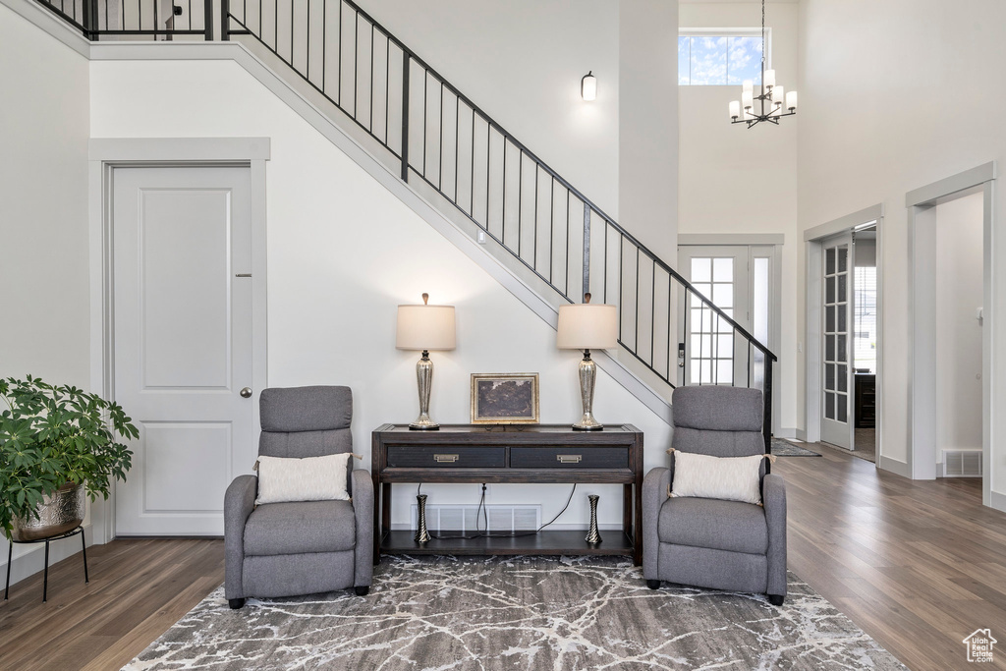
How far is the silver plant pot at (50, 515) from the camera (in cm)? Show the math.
Endpoints: (12, 538), (85, 497)
Real size ≈ 39.0 cm
Apparent size = sqrt((85 - 12)^2 + (538 - 497)^2) = 84 px
Focal length ≈ 630 px
Depth = focal length * real size / apparent size = 630 * 39.0 / 84 = 292.5 cm
